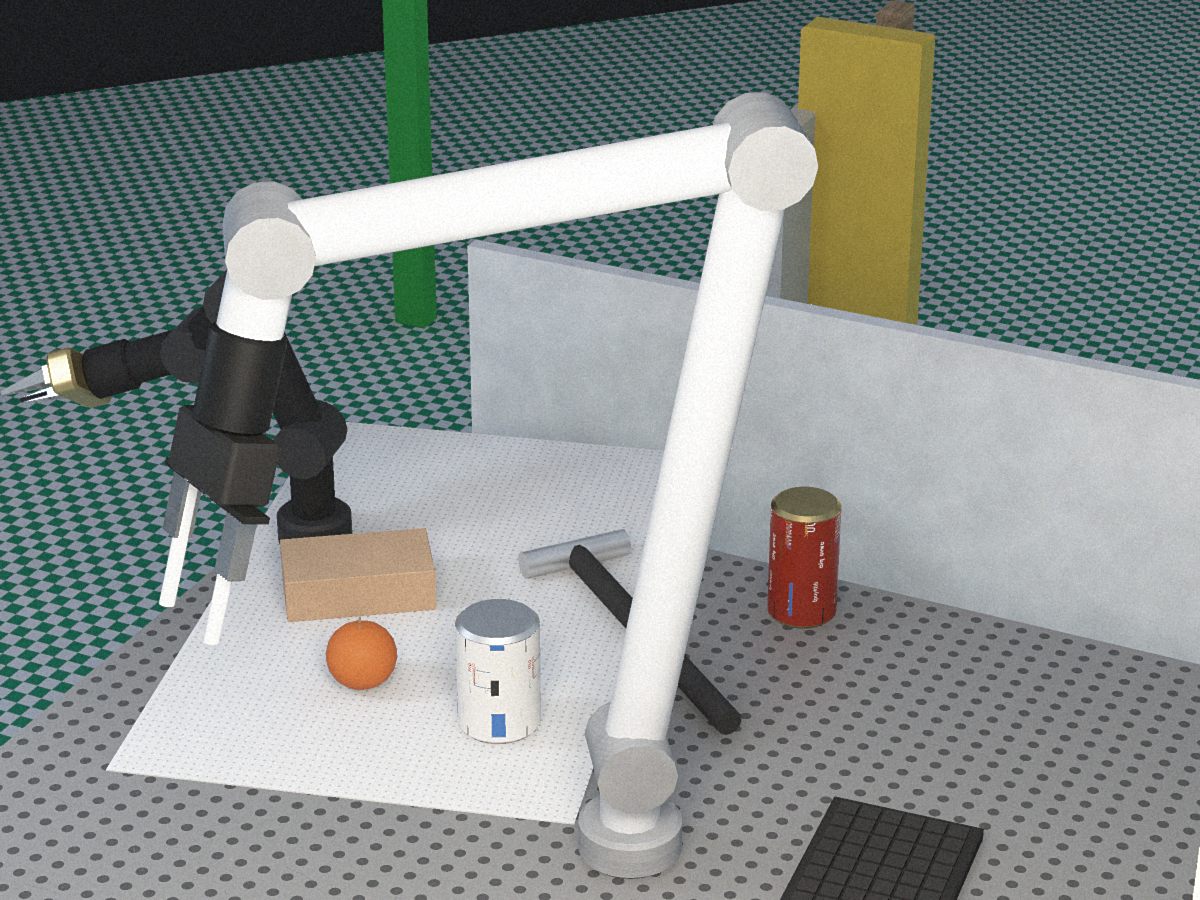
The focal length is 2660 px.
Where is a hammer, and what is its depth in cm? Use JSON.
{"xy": [619, 603], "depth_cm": 251.6}
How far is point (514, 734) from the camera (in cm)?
234.3
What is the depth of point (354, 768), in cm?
231.6
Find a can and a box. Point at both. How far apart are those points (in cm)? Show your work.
Can: pixel (498, 671), depth ≈ 230.8 cm
Box: pixel (358, 574), depth ≈ 252.3 cm
Difference across the image ≈ 15.9 cm
Depth difference = 252.3 - 230.8 = 21.5 cm
Total distance = √(difference across the image² + depth difference²) = √(15.9² + 21.5²) = 26.7 cm
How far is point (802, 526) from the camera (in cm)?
246.7
